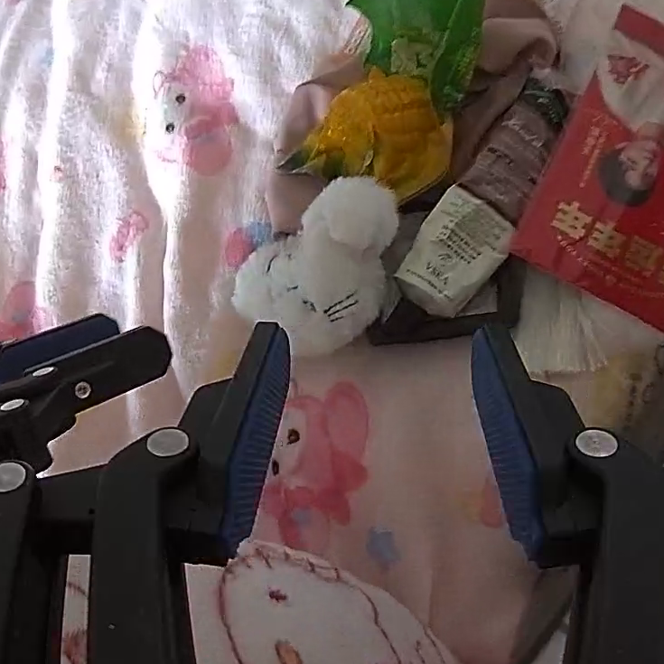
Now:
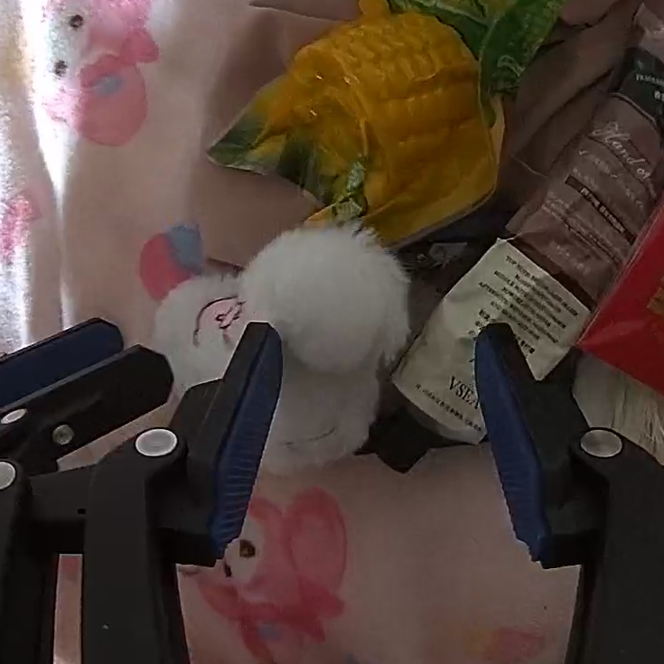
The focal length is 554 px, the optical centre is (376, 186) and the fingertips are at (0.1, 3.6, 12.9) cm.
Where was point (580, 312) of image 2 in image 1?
[507, 228]
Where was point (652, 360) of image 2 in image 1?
[564, 262]
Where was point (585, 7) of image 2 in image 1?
[498, 61]
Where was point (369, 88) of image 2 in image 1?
[373, 107]
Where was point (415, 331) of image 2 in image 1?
[405, 234]
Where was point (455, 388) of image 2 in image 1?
[432, 271]
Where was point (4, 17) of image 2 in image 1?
[119, 97]
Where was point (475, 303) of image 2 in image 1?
[440, 221]
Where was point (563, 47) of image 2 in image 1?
[490, 89]
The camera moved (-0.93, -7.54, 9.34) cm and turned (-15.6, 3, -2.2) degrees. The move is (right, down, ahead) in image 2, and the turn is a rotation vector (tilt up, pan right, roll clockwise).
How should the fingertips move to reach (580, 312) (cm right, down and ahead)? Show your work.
Same point in image 1: (507, 228)
Lens distortion: noticeable, but triangulation still works here
Without the rotation = (507, 228) rotated by (15.6, -3, 2.2) degrees = (480, 81)
Shift in y = 81 - 312 = -231 px
Pixels from centre = 81 - 186 = -105 px
Depth = (focal length * move down - pixels from centre * move ahead) / shift = (554 * (-7.54) - (-105) * 9.34) / (-231) = (-4177.16 - (-980.7)) / (-231) = -3196.46 / (-231) = 13.8 cm
Right of the camera ≈ 5.5 cm
Down from the camera ≈ 3.4 cm
From the fingertips = (right, down, depth) - fingertips = (5.5, 3.4, 13.8) - (0.1, 3.6, 12.9) = (5.4, -0.2, 0.9) cm
Would closing now pinch that exact spot? no
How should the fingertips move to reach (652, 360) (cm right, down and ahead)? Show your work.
Same point in image 1: (564, 262)
Lens distortion: too large to triangulate
Depth by eye ≈ 13.0 cm
Right of the camera ≈ 7.4 cm
Down from the camera ≈ 4.7 cm
From the fingertips = (right, down, depth) - fingertips = (7.4, 4.7, 13.0) - (0.1, 3.6, 12.9) = (7.3, 1.1, 0.1) cm
Would closing now pinch that exact spot? no
